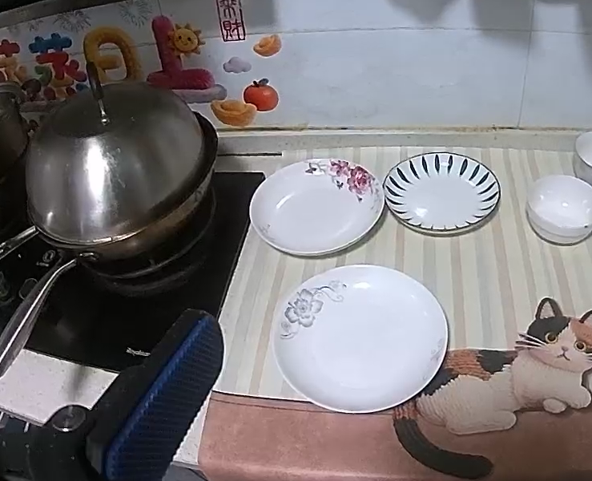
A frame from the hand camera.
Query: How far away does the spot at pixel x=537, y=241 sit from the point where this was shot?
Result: The spot at pixel x=537, y=241 sits about 620 mm away.
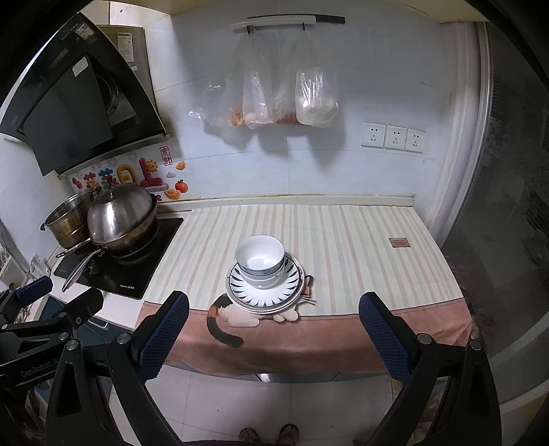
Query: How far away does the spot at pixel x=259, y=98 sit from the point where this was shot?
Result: The spot at pixel x=259, y=98 sits about 466 mm away.
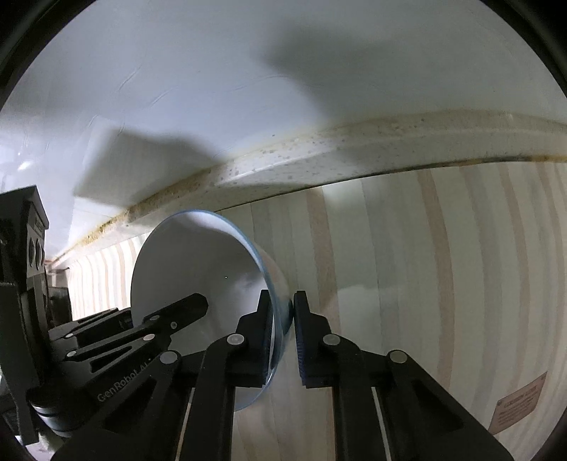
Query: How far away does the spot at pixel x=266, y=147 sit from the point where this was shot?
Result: The spot at pixel x=266, y=147 sits about 125 mm away.
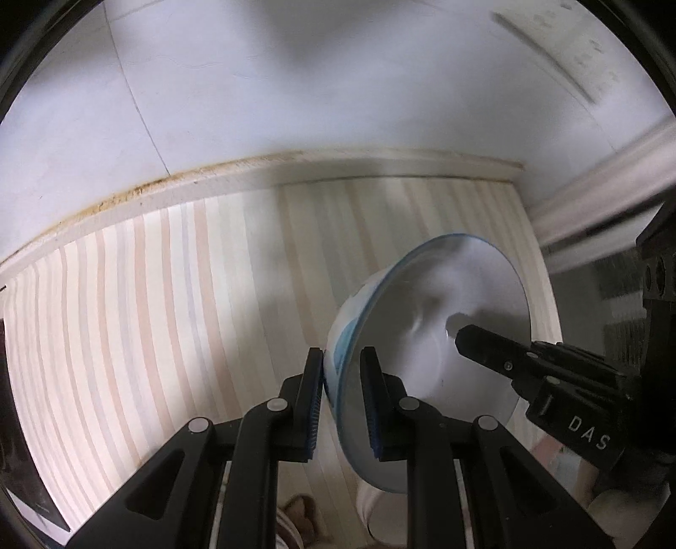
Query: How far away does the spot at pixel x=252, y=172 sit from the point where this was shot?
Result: The spot at pixel x=252, y=172 sits about 252 mm away.
